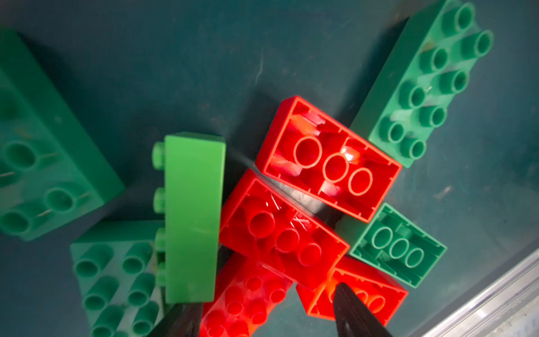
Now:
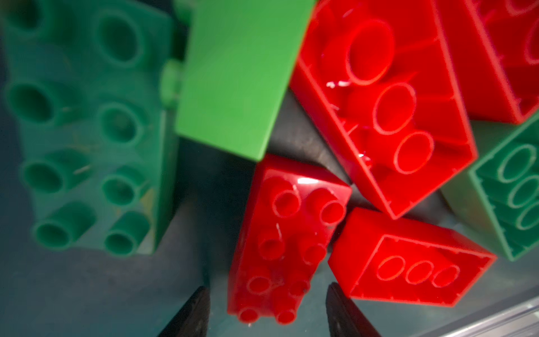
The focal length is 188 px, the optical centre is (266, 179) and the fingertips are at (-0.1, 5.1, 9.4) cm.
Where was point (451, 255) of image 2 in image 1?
[378, 288]
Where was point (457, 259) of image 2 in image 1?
[382, 292]
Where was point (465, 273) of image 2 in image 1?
[390, 301]
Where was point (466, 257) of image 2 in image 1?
[388, 291]
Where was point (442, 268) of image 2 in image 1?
[373, 298]
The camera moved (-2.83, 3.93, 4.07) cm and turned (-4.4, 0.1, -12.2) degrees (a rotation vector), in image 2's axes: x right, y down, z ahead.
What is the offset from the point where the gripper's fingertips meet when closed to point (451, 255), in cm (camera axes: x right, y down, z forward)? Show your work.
In image 1: (378, 288)
Lens distortion: small
With the camera's turn undone = (378, 288) rotated by (4.4, -0.1, 12.2) degrees = (350, 289)
Shift in x = 350 - 451 = -101 px
Pixels from centre = 350 - 266 = 84 px
Depth = (focal length * move right - pixels from centre * move ahead) / shift = (188 * (-2.83) - 84 * 4.07) / (-101) = (-532.04 - 341.88) / (-101) = -873.92 / (-101) = 8.7 cm
Right of the camera: about 8.5 cm
Down from the camera: about 3.3 cm
Offset = (right, down, depth) - fingertips = (8.5, 3.3, 8.7) - (-0.1, 5.1, 9.4) = (8.6, -1.8, -0.7) cm
Between the fingers? no
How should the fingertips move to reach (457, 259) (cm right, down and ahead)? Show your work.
In image 1: (382, 292)
Lens distortion: small
With the camera's turn undone = (382, 292) rotated by (4.4, -0.1, 12.2) degrees = (353, 294)
Shift in x = 353 - 457 = -104 px
Pixels from centre = 353 - 266 = 87 px
Depth = (focal length * move right - pixels from centre * move ahead) / shift = (188 * (-2.83) - 87 * 4.07) / (-104) = (-532.04 - 354.09) / (-104) = -886.13 / (-104) = 8.5 cm
Right of the camera: about 8.7 cm
Down from the camera: about 3.4 cm
Offset = (right, down, depth) - fingertips = (8.7, 3.4, 8.5) - (-0.1, 5.1, 9.4) = (8.8, -1.7, -0.9) cm
Between the fingers? no
